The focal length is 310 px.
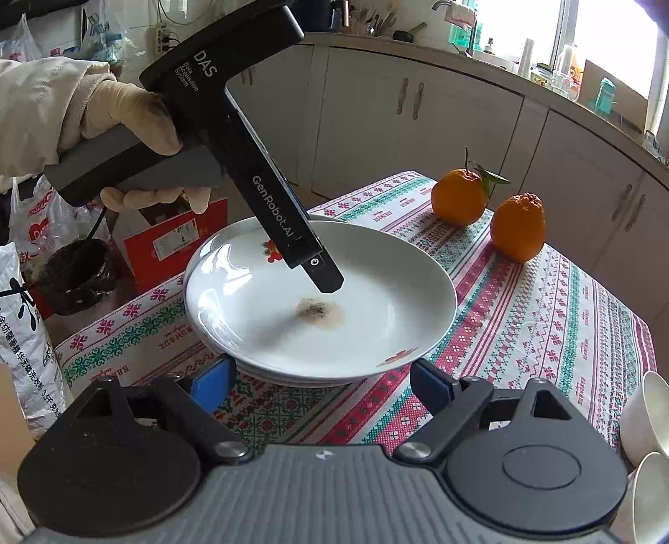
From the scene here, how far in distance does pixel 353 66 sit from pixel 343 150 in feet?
1.187

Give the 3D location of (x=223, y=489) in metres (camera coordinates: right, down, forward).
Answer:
(-0.018, 0.036, 0.045)

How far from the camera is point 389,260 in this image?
218mm

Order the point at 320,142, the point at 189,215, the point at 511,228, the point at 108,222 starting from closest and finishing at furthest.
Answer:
the point at 511,228, the point at 189,215, the point at 108,222, the point at 320,142

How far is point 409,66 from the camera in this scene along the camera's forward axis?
838 millimetres

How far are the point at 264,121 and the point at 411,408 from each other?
149.5cm

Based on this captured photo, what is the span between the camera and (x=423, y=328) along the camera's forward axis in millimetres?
166

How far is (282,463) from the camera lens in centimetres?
5.2

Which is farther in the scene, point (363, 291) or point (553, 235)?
point (553, 235)

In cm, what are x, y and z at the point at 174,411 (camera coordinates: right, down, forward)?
(-3.8, 3.2, 6.8)

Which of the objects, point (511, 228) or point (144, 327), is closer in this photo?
point (144, 327)

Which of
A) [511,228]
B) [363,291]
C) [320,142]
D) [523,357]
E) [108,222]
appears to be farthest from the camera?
[320,142]

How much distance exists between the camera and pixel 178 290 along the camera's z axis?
253 millimetres

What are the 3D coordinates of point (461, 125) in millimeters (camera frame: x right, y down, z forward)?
(456, -536, 860)

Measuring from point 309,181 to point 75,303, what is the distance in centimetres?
110.0

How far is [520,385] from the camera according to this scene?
0.226 meters

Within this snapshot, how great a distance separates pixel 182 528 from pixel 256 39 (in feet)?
0.592

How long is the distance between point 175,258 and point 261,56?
74.5 centimetres

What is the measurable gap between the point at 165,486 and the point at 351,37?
126.8 centimetres

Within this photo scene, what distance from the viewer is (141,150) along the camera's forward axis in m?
0.154

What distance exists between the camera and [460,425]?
64 millimetres

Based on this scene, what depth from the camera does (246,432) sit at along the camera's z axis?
0.177 meters

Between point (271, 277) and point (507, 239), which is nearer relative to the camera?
point (271, 277)
